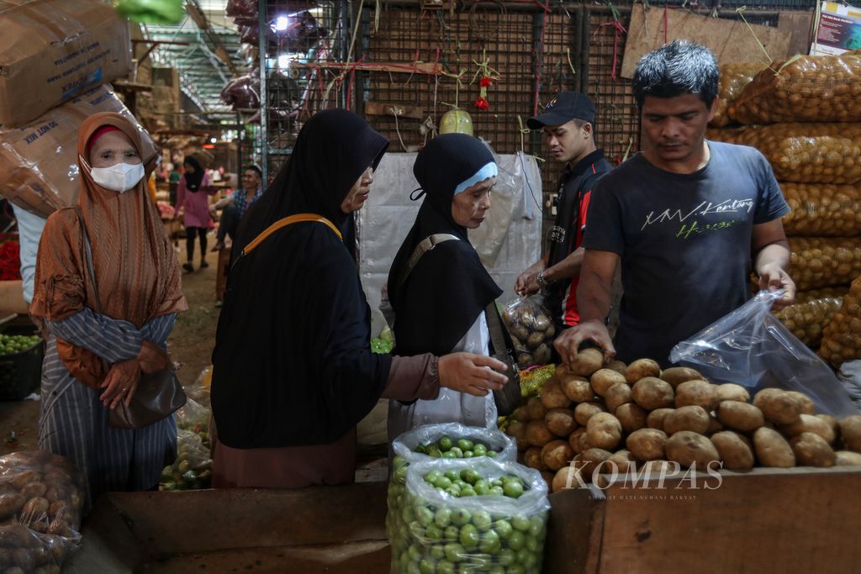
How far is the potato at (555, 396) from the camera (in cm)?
183.9
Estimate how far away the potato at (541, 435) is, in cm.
185.0
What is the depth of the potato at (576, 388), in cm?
177.5
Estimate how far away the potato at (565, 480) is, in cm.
158.5
